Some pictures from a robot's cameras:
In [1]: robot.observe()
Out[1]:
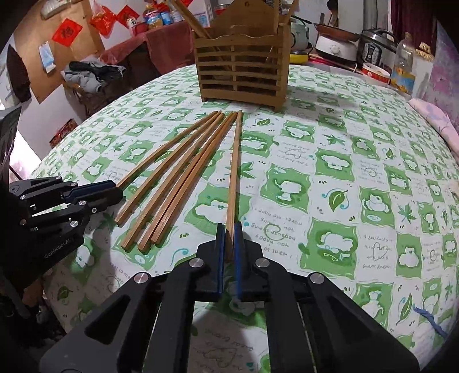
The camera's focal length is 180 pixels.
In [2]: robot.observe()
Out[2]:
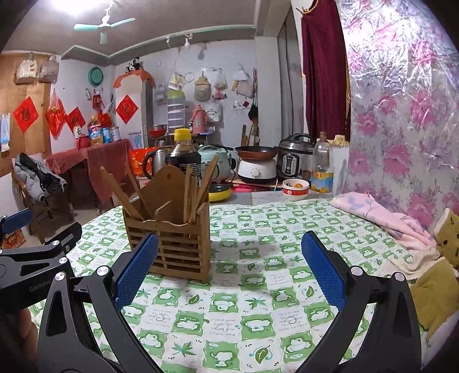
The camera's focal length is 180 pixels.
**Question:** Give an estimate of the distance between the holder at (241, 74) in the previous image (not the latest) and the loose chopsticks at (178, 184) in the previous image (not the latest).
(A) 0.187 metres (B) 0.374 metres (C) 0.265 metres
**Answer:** A

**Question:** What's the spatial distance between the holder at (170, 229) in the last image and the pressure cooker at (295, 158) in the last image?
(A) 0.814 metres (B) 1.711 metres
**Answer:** A

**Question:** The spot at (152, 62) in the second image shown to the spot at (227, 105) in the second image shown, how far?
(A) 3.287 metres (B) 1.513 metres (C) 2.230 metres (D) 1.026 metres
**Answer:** B

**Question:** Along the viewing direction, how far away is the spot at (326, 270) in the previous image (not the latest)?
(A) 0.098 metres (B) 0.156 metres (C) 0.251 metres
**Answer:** A

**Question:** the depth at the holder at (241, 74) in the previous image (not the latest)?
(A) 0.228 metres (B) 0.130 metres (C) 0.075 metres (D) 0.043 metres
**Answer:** A

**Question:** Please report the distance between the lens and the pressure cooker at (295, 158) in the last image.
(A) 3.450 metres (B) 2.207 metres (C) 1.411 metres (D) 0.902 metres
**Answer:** D

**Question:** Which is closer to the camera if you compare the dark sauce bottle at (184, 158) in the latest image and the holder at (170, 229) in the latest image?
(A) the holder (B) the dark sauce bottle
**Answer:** A

